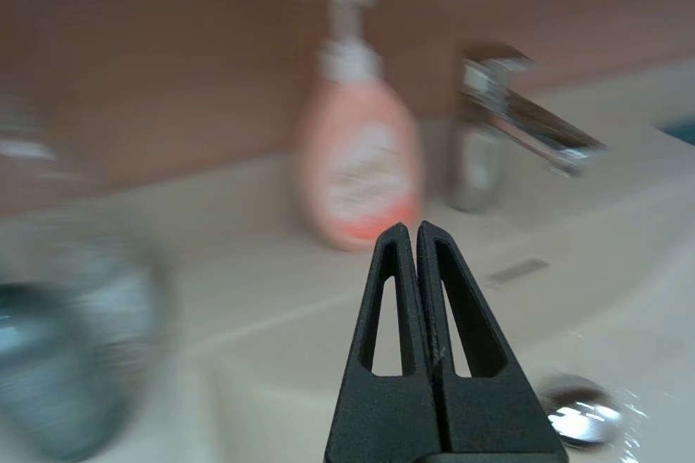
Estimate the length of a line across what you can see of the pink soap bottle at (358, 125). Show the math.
Physical span ≈ 9.8 cm
Opposite edges: (301, 125), (415, 125)
Span in the image = 415 - 301 = 114 px
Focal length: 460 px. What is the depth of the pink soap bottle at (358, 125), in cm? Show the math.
Depth = focal length * physical span / span in the image = 460 * 9.8 / 114 = 39.5 cm
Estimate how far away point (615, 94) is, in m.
0.520
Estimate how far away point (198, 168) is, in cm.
41.0
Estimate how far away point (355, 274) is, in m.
0.405
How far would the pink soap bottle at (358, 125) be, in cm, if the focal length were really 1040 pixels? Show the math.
Depth = focal length * physical span / span in the image = 1040 * 9.8 / 114 = 89.4 cm
